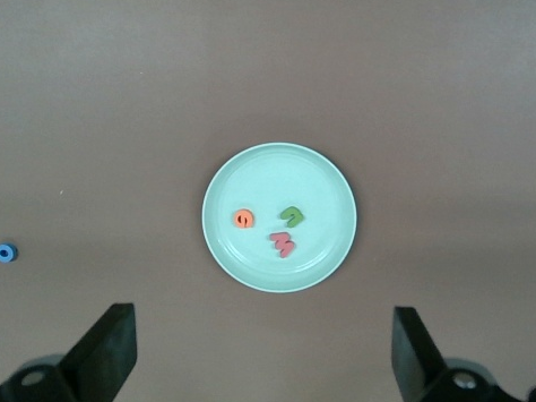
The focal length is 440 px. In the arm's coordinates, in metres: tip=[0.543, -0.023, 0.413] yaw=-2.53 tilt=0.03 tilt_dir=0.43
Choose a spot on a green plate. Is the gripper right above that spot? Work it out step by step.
Green plate: pixel (310, 176)
Where the gripper would land: (293, 167)
Error right in the picture: about 0.022 m
Error up in the picture: about -0.011 m
Picture right, in the arm's axes = (cos(yaw), sin(yaw)) = (cos(-2.53), sin(-2.53)) = (-0.819, -0.574)
Picture up, in the arm's axes = (-sin(yaw), cos(yaw)) = (0.574, -0.819)
Move = error right * picture right + error up * picture up = 0.022 * (-0.819, -0.574) + (-0.011) * (0.574, -0.819) = (-0.024, -0.004) m
Goal = tip + move = (0.543, -0.023) + (-0.024, -0.004) = (0.519, -0.027) m
Distance to move = sqrt((-0.024)^2 + (-0.004)^2) = 0.024 m
Lined up (within 0.02 m)? 0.024 >= 0.02, so no
